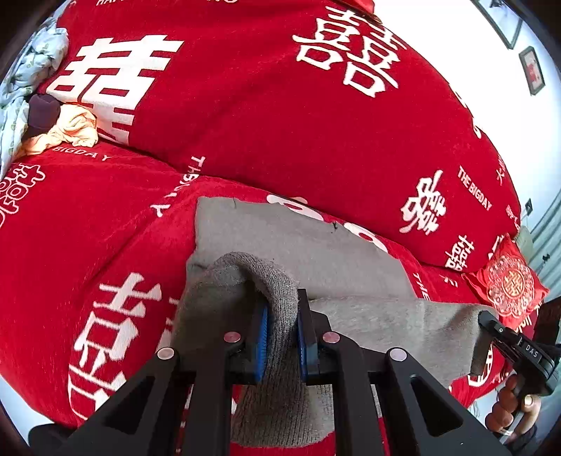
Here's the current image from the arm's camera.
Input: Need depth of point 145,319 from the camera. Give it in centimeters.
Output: ~18.3cm.
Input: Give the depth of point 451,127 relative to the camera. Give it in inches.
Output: ~16.3in.
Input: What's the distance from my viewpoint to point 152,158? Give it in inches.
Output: ~16.2in.
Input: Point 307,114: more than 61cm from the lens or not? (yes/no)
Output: No.
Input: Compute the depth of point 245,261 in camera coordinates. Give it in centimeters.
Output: ~12.4cm.
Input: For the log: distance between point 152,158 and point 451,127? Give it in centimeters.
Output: ~79.7cm.
